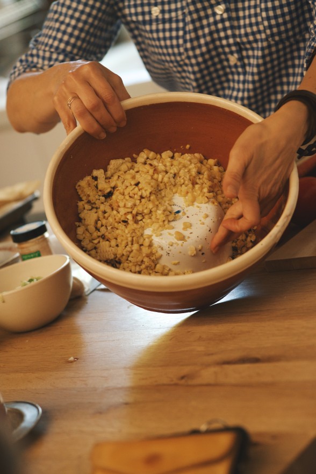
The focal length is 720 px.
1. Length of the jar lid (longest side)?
5.5 centimeters
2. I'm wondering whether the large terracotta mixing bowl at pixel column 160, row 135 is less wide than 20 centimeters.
no
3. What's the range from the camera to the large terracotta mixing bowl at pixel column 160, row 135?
97.1 centimeters
